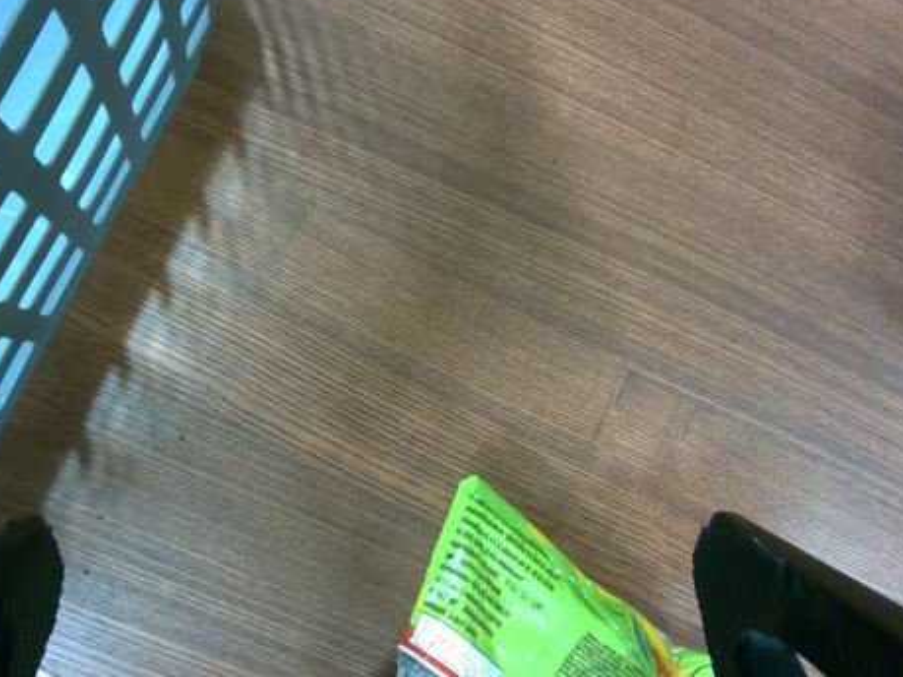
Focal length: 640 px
- In the wrist image, what vertical offset does the green packet have from the end effector's pointing axis? No need to be exact. Write numbers in words.
- Down by one hundred forty-two millimetres
- How far does the TCP still need to travel forward to reach the level of the green packet? No need to be exact. Write numbers in words.
- One hundred four millimetres
- Align with the green packet: left or right?
- Right
